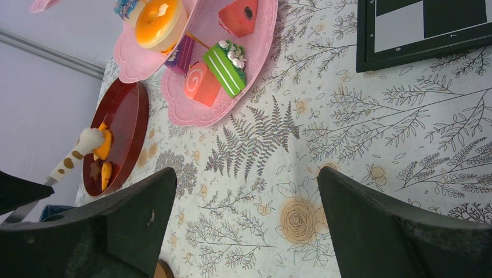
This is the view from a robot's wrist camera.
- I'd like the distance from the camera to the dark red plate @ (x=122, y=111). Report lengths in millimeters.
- I'd say 638 millimeters.
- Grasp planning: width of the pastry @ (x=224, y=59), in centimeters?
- roughly 4.6 centimeters
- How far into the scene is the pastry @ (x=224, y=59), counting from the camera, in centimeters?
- 33.3 centimeters, roughly.
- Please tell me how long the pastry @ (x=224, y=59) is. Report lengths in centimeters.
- 6.8 centimeters, roughly.
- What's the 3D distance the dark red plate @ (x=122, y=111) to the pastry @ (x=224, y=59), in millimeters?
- Close to 423 millimeters.
